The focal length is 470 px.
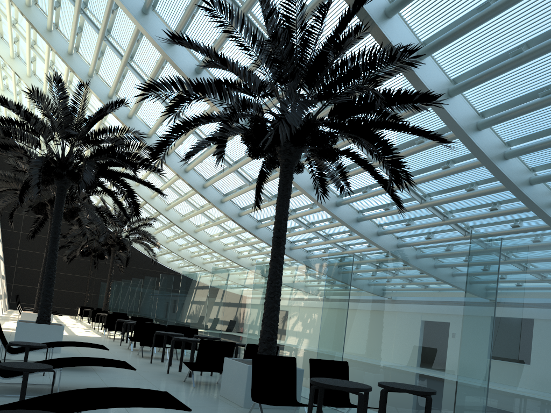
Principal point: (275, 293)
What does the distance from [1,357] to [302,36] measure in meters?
8.11

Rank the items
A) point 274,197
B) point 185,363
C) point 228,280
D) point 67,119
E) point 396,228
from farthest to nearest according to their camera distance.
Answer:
1. point 274,197
2. point 396,228
3. point 228,280
4. point 67,119
5. point 185,363

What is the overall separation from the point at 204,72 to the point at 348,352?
31.1ft

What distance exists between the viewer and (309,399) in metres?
5.00

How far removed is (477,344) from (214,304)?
8523mm

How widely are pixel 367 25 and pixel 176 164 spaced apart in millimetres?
11999

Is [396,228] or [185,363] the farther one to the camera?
[396,228]

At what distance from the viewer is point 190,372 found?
31.8 feet

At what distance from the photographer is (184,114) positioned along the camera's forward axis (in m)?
16.1

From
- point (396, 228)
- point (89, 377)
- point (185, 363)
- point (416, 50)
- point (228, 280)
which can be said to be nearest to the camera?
point (416, 50)

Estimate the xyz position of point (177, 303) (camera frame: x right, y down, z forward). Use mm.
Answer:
(-3598, 340, 17186)

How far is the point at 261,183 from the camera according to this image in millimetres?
9751

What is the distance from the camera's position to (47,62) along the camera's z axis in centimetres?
1908

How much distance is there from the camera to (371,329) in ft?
24.2

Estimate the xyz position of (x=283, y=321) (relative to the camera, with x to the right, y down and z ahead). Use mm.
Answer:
(165, 594, 9919)

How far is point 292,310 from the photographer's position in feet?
31.6

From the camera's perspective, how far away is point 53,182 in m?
12.3

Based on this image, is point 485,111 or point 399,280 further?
point 485,111

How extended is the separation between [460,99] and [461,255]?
4.79 meters

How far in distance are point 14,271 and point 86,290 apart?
551 centimetres

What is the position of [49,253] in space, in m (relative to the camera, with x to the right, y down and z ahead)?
(-5.54, -0.99, 11.52)

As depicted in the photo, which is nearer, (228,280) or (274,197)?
(228,280)

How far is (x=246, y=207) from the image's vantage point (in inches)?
790
